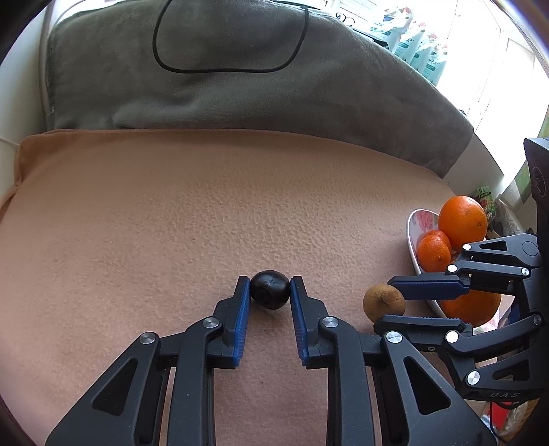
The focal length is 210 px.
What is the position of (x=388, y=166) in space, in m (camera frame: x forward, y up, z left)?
(0.312, 0.106, -0.203)

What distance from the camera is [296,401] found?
0.287ft

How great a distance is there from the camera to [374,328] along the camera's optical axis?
10.4 centimetres

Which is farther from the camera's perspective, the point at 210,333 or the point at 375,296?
the point at 375,296

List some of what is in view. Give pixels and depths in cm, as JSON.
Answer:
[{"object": "fruit", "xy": [383, 303], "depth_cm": 10.8}, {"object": "grey-green plush blanket", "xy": [240, 93], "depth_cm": 20.1}, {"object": "peach-coloured fleece cloth", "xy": [172, 223], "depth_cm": 14.9}]

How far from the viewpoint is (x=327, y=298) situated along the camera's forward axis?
5.49 inches

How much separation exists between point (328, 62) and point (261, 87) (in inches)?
3.50

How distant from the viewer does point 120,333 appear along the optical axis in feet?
0.289

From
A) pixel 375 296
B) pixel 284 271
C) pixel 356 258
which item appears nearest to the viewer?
pixel 375 296

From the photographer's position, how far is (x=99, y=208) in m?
0.137

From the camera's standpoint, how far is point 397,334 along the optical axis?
0.215ft

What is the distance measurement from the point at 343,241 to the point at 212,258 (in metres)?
0.112

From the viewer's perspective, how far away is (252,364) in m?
0.100

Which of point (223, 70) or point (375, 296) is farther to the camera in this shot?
point (223, 70)

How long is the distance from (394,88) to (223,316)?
348 mm

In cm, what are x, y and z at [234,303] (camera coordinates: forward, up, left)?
(9.3, -3.5, 1.7)

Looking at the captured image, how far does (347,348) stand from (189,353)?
0.182 ft

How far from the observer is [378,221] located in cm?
21.4
